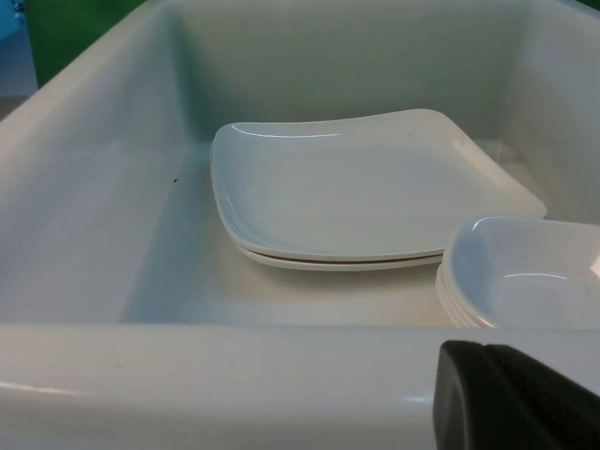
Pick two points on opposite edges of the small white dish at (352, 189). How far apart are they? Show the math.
Actual size ~ 23.9 cm
Opposite edges: (216, 199), (510, 176)
Size in pixels = sqrt((510 - 216)**2 + (199 - 176)**2) = 295 px
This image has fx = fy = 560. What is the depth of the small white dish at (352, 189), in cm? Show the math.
Depth = focal length * actual size / size in pixels = 560 * 23.9 / 295 = 45.4 cm
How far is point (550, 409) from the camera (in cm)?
8.9
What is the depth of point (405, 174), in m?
0.496
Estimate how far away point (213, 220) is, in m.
0.469
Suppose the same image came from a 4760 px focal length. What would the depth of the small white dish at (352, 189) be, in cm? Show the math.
Depth = focal length * actual size / size in pixels = 4760 * 23.9 / 295 = 385.6 cm
